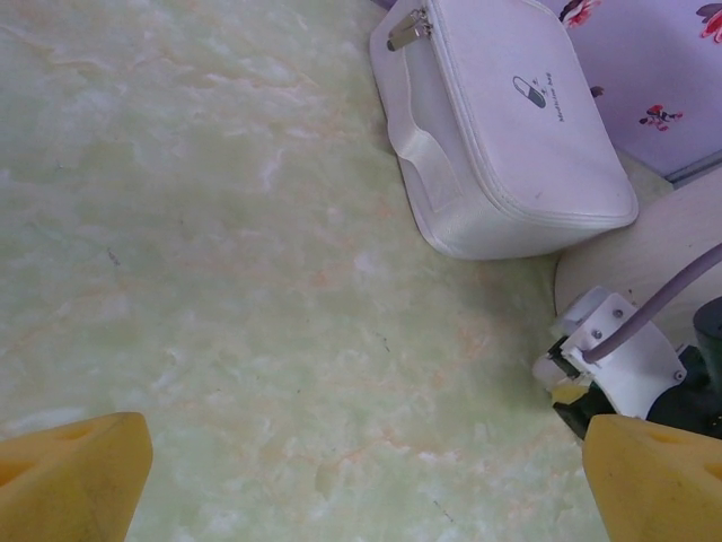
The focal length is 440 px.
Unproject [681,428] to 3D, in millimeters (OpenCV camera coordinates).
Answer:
(185, 91, 253)

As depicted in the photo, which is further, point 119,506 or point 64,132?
point 64,132

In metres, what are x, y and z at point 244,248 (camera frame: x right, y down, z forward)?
(-0.078, -0.014, 0.296)

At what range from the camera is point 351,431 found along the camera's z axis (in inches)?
11.53

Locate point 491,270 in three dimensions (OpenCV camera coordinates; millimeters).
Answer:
(125, 0, 426)

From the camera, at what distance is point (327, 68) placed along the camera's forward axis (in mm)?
397

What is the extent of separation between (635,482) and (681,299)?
0.35 metres

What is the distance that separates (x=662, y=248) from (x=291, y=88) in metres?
0.34

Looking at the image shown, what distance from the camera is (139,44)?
304 mm

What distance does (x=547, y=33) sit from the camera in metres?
0.45

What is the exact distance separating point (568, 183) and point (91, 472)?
0.39 metres

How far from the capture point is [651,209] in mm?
418

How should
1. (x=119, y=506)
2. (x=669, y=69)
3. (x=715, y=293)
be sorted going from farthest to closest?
(x=669, y=69) → (x=715, y=293) → (x=119, y=506)

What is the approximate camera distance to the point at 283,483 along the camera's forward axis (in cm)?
25.9

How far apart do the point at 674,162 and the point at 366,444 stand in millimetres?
780

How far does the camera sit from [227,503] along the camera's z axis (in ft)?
0.79

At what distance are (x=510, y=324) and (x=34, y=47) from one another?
1.353 feet

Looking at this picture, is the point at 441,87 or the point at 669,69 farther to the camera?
the point at 669,69

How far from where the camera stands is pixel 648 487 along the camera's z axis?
0.07m

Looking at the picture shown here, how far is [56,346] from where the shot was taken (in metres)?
0.22

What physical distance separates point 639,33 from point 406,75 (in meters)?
0.38

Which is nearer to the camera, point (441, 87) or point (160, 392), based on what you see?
point (160, 392)

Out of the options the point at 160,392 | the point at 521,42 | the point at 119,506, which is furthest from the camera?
the point at 521,42
